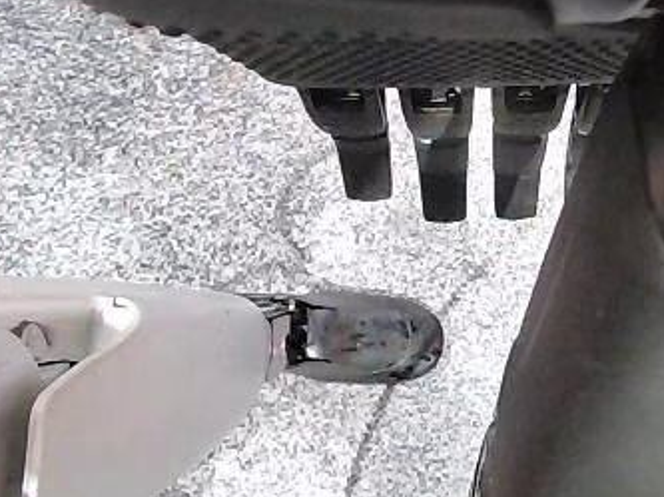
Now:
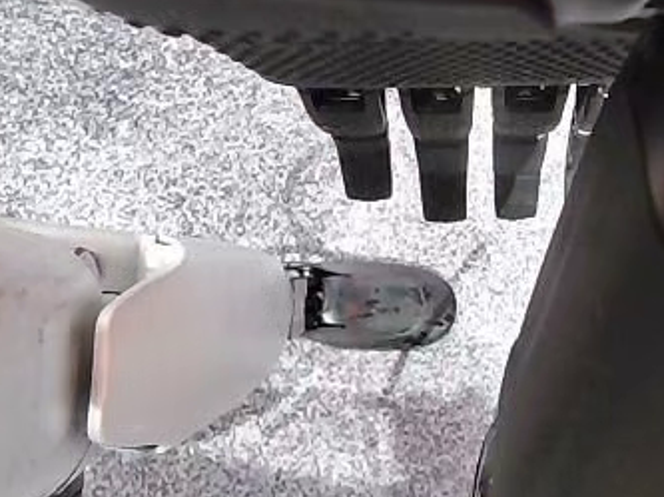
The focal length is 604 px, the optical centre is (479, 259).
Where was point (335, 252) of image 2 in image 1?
[322, 283]
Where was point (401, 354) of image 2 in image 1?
[386, 388]
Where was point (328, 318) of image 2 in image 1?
[311, 352]
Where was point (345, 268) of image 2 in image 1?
[331, 301]
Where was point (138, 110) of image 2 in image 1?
[126, 138]
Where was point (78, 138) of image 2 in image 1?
[65, 165]
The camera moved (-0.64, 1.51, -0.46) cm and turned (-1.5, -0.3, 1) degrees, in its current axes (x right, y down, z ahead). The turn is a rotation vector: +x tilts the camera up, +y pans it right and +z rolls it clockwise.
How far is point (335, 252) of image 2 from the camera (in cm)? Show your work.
In image 1: (322, 283)
Lens distortion: small
Corrected for the turn = (322, 283) rotated by (1.5, 0.3, -1) degrees = (326, 270)
Disparity in y = 270 - 252 = 18 px
Pixels from centre = 270 - 259 = 11 px
Depth = (focal length × move down - pixels from centre × move ahead) / disparity = (604 × 1.51 - 11 × (-0.46)) / 18 = (912.04 - (-5.06)) / 18 = 917.1 / 18 = 51.0 cm
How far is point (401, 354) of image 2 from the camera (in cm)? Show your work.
In image 1: (386, 388)
Lens distortion: small
Corrected for the turn = (386, 388) rotated by (1.5, 0.3, -1) degrees = (392, 373)
Disparity in y = 373 - 354 = 19 px
Pixels from centre = 373 - 259 = 114 px
Depth = (focal length × move down - pixels from centre × move ahead) / disparity = (604 × 1.51 - 114 × (-0.46)) / 19 = (912.04 - (-52.44)) / 19 = 964.48 / 19 = 50.8 cm
